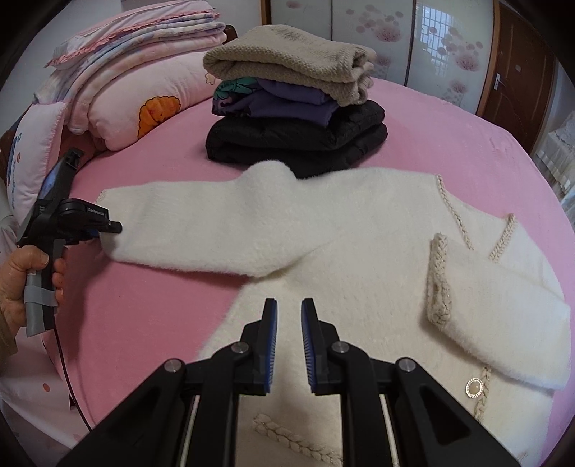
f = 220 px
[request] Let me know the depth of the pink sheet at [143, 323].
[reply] approx. 7.8 inches
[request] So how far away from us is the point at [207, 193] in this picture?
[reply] approx. 12.1 inches
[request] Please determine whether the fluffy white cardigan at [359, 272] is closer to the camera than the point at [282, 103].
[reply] yes
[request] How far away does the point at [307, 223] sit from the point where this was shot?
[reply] approx. 10.2 inches
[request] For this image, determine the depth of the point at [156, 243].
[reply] approx. 10.1 inches
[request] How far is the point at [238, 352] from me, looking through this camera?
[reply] approx. 3.0 inches
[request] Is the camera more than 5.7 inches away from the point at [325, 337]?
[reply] no
